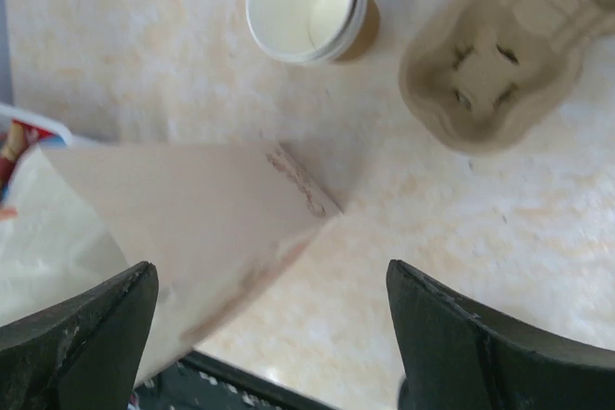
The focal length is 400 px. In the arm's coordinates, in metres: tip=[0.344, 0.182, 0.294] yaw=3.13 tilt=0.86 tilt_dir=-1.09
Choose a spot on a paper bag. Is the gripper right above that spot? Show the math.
Paper bag: at (212, 210)
Going straight down, the gripper lands at: (414, 198)
Offset right in the picture ≈ -0.104 m
Offset up in the picture ≈ 0.002 m
Picture right, in the arm's axes = (cos(yaw), sin(yaw)) = (cos(3.13), sin(3.13)) = (-1.000, 0.012)
Picture up, in the arm's axes = (-sin(yaw), cos(yaw)) = (-0.012, -1.000)
Move = offset right * picture right + offset up * picture up = -0.104 * (-1.000, 0.012) + 0.002 * (-0.012, -1.000) = (0.104, -0.003) m
New position = tip + move = (0.344, 0.182) + (0.104, -0.003) = (0.448, 0.179) m
Length of the move = sqrt(0.104^2 + (-0.003)^2) = 0.104 m
Lined up (within 0.02 m)? 0.104 >= 0.02, so no
